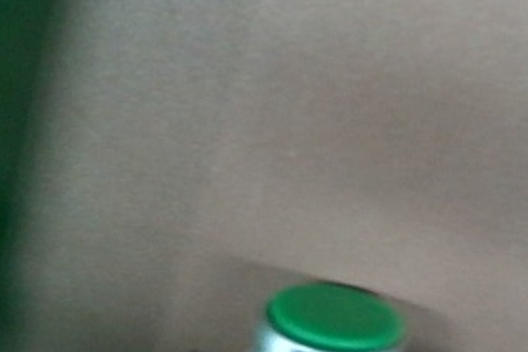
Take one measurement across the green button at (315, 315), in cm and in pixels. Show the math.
Actual size ≈ 2.5 cm
Endpoints: (266, 308), (404, 328)
Size in the image = √((404 - 266)² + (328 - 308)²) = 139 px
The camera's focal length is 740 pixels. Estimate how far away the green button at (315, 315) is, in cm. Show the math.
Distance = focal length × actual size / size in the image = 740 × 2.5 / 139 = 13.3 cm
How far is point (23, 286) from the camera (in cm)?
15.2
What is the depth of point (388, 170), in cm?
13.4
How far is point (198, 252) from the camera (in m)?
0.145
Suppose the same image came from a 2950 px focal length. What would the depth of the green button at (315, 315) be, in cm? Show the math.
Distance = focal length × actual size / size in the image = 2950 × 2.5 / 139 = 53.1 cm
